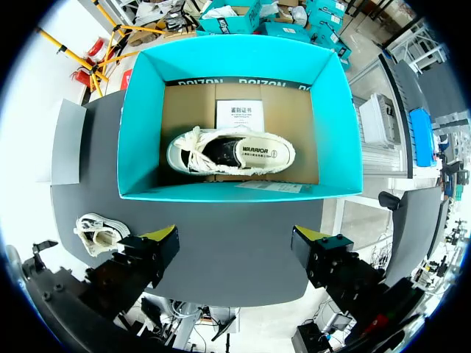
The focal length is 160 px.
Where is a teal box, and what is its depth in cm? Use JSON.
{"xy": [318, 73], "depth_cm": 26.8}
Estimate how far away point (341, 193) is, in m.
0.21
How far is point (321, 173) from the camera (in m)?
0.33
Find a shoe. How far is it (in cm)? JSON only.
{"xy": [234, 151], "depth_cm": 25.2}
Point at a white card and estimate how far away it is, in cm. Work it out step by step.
Location: (234, 113)
Opposite edges: (216, 116), (263, 116)
Apparent span = 263 − 216 = 47 px
Real span ≈ 11.0 cm
Depth = focal length × real span / apparent span = 160 × 11.0 / 47 = 37.4 cm
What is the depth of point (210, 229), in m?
0.35
